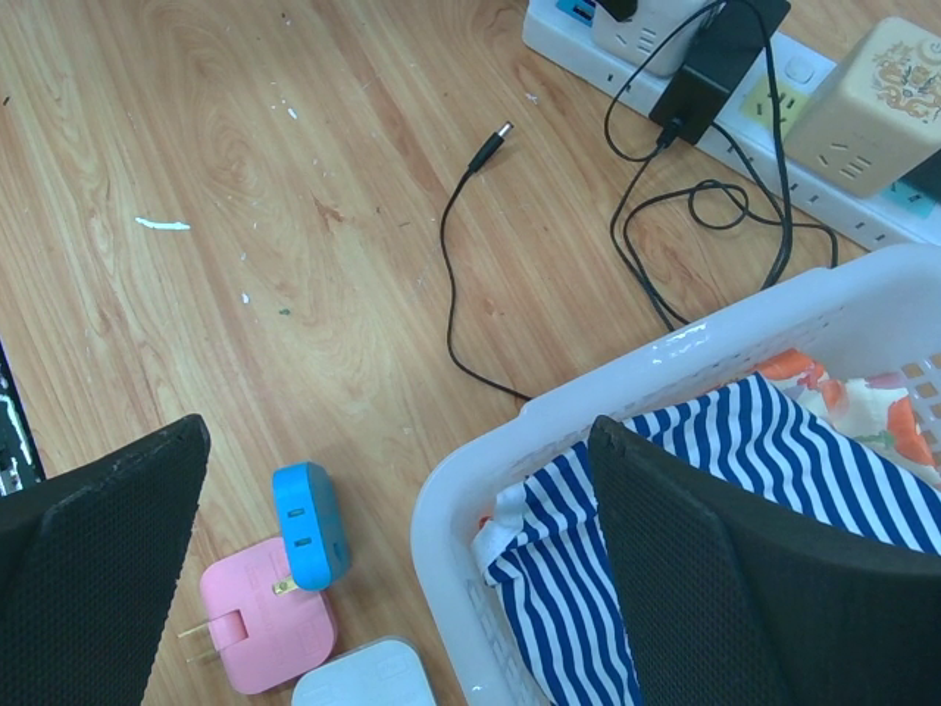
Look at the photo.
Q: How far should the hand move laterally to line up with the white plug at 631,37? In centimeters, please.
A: Right by 12.6 cm.
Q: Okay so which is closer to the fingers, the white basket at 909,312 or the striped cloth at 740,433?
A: The striped cloth.
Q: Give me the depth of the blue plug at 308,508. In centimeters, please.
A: 27.4 cm.
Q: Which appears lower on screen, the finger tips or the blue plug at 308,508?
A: The blue plug at 308,508.
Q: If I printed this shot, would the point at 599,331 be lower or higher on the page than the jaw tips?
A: Higher.
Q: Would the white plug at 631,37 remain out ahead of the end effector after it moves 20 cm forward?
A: Yes.
